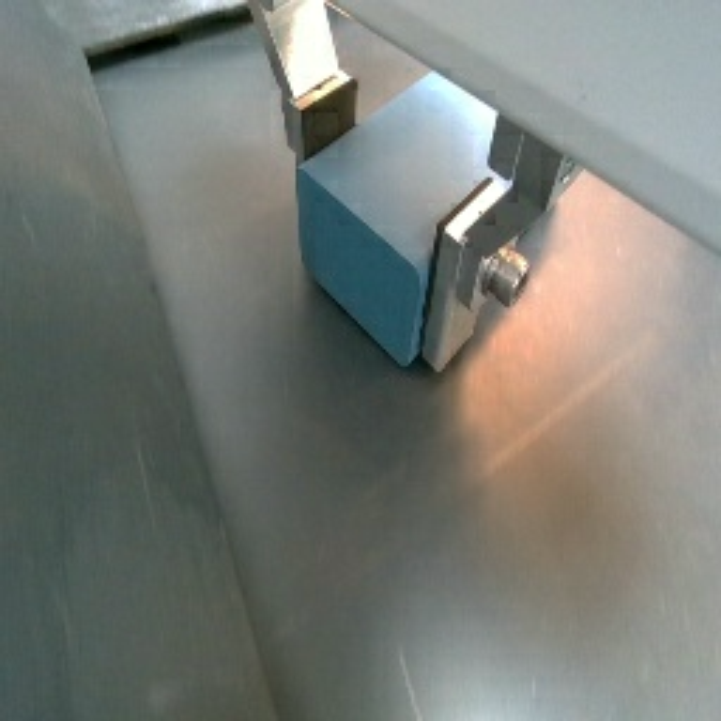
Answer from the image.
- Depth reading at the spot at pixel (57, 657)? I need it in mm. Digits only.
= 66
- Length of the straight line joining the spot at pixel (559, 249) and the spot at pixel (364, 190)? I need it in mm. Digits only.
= 87
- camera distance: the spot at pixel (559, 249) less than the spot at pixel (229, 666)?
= No.
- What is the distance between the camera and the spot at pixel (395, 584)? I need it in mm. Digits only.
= 108
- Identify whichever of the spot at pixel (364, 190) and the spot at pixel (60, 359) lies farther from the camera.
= spot at pixel (364, 190)
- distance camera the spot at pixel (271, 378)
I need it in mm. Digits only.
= 138
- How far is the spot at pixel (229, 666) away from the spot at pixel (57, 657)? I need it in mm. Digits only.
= 31
